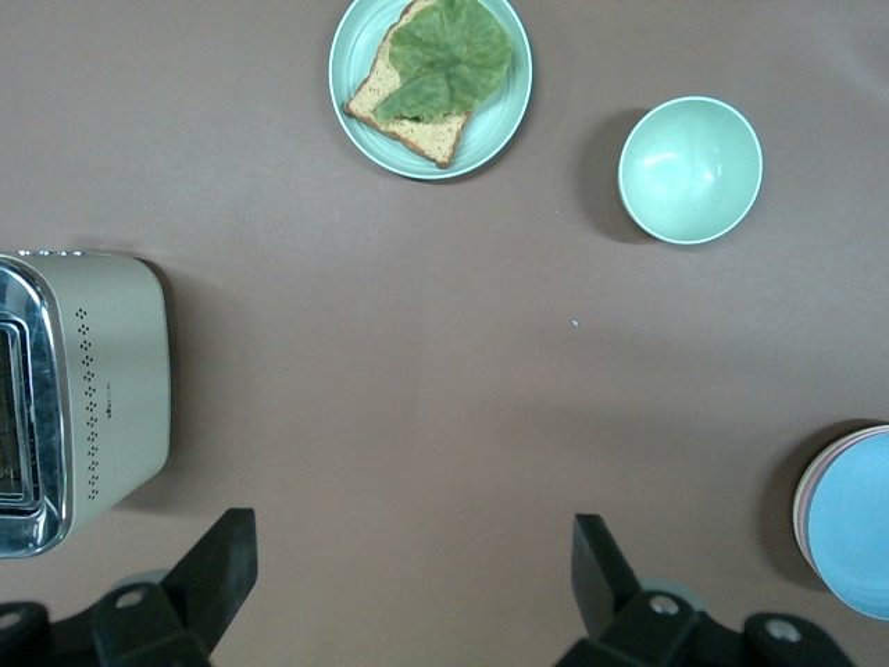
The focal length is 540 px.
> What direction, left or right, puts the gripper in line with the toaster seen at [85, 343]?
left
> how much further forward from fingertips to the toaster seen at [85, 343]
284 millimeters
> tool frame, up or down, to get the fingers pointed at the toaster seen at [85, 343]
up
